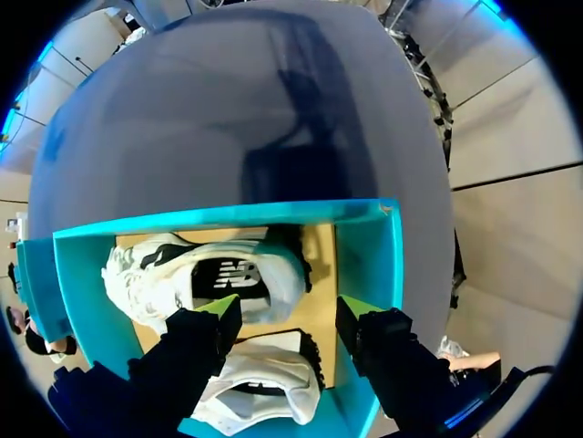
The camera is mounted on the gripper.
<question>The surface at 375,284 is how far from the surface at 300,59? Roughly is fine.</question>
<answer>36 cm or so.</answer>
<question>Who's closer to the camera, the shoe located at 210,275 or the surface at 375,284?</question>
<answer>The closer one is the surface at 375,284.</answer>
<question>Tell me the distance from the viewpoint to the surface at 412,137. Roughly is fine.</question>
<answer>Looks like 25 cm.</answer>
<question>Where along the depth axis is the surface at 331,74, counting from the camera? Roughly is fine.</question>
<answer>The camera is 25 cm from the surface at 331,74.</answer>
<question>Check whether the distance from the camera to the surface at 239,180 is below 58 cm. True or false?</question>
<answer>True</answer>
